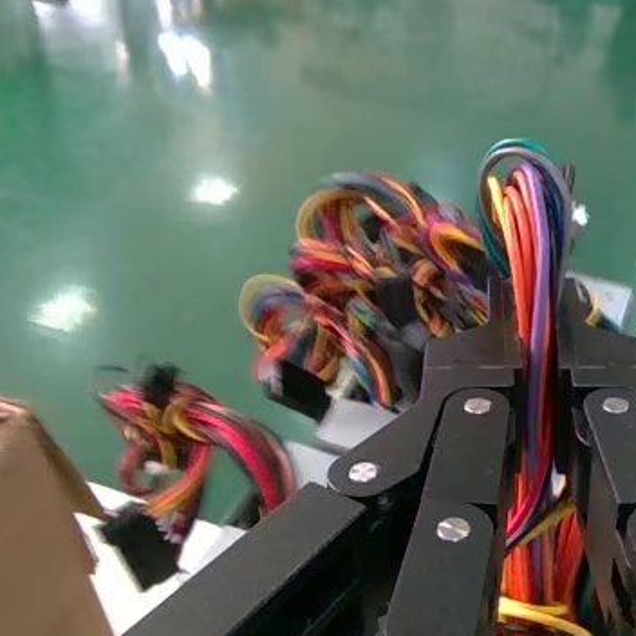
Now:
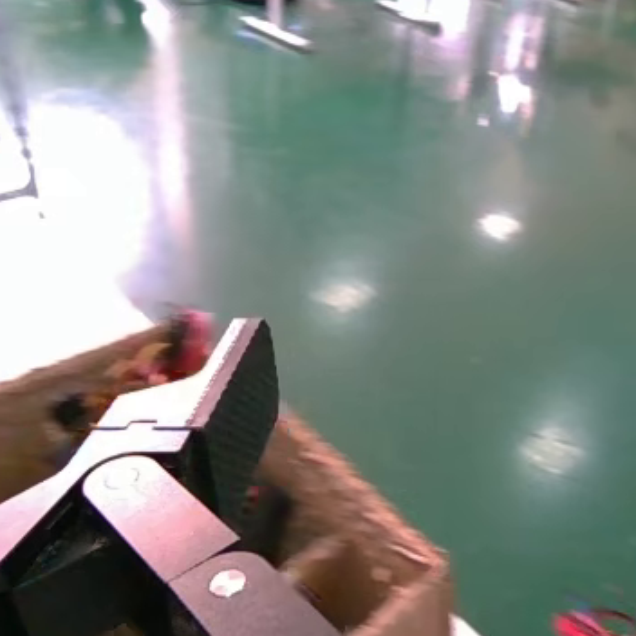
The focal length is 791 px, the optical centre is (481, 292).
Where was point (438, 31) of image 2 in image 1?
[64, 0]
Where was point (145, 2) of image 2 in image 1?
out of view
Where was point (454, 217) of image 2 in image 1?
[137, 187]
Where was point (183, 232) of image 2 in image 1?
out of view
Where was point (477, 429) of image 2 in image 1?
[213, 378]
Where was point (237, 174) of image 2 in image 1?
out of view
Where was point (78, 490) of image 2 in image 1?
on the gripper
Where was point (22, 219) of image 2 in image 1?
out of view
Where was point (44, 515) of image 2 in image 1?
on the gripper
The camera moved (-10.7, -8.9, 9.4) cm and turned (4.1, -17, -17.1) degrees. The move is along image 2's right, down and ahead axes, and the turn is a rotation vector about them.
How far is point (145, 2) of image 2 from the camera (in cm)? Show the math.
In image 1: out of view, so can't triangulate
Estimated depth ≈ 382.6 cm
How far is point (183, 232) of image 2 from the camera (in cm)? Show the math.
In image 1: out of view, so can't triangulate
Estimated depth ≈ 221.6 cm
